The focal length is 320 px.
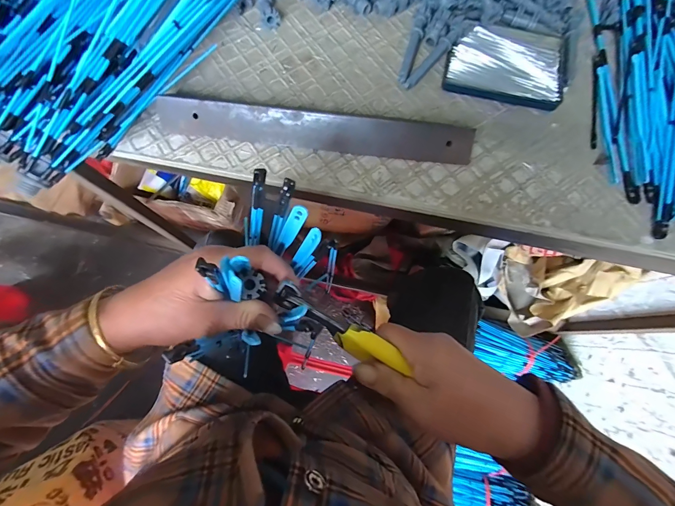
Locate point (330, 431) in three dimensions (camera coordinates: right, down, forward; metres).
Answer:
(-0.007, 0.190, 0.343)

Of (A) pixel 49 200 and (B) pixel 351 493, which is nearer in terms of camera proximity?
(B) pixel 351 493

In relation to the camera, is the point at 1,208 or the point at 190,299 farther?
the point at 1,208

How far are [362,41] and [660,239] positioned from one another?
374 mm

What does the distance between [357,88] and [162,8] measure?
0.20m

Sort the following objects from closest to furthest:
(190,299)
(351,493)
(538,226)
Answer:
(351,493), (190,299), (538,226)

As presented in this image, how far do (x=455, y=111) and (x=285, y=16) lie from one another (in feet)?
0.75

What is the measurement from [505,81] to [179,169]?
0.36 m

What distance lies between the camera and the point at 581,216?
0.32 metres

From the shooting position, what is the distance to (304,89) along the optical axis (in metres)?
0.35

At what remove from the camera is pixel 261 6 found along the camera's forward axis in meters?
0.37

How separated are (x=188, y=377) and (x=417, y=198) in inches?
14.26

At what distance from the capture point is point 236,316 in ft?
0.75

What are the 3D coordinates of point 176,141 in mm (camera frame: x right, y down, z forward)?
(-168, -116, 334)

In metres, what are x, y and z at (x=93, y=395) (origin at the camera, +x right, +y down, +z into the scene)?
(-0.188, 0.109, 0.246)

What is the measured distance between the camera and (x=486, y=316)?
2.995 feet

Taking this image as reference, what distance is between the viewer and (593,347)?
81.8cm

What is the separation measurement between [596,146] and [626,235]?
99mm

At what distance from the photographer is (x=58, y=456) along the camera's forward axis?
57.8 cm

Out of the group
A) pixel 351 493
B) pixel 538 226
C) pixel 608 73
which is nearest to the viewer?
pixel 351 493

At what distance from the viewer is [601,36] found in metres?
0.37

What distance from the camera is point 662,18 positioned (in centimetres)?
34.2
